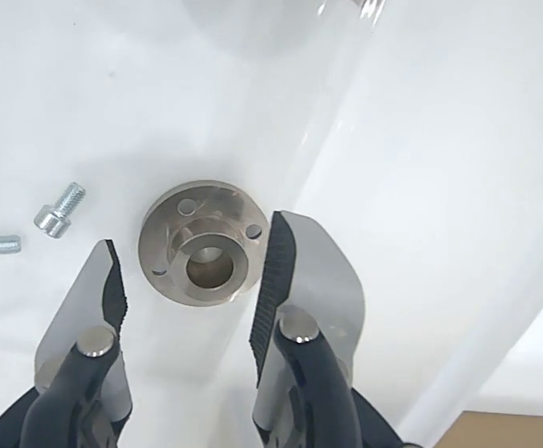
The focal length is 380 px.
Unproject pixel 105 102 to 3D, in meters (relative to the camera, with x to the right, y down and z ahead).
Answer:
(-0.061, -0.044, 0.133)

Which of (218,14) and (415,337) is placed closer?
(218,14)

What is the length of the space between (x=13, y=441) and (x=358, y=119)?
0.492 feet

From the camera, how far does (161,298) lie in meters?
0.168

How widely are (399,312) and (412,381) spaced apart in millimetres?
48

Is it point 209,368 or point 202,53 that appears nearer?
point 202,53

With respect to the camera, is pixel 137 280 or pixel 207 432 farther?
pixel 207 432

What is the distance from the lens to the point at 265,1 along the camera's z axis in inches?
5.35

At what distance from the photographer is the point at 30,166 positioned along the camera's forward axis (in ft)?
0.440

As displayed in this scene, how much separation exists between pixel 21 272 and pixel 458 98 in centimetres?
19.7

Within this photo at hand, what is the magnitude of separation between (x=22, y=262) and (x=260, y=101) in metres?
0.119

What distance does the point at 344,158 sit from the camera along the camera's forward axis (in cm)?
16.5

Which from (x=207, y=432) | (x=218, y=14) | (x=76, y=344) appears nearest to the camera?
(x=76, y=344)

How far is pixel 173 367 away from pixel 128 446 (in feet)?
0.198

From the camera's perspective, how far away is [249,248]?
0.148 meters

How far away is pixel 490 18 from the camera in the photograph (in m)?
0.157

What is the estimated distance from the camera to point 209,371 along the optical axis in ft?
0.617

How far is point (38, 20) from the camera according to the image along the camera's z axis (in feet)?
0.385

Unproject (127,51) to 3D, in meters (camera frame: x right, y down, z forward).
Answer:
(-0.052, -0.061, 0.129)

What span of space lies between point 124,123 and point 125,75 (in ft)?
0.057

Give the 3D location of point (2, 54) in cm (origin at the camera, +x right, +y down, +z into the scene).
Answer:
(-9.3, -5.9, 11.8)

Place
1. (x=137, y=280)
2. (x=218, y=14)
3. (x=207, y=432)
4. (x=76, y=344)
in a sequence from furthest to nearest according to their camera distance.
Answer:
(x=207, y=432), (x=137, y=280), (x=218, y=14), (x=76, y=344)

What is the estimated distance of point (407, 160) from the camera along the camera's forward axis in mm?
172
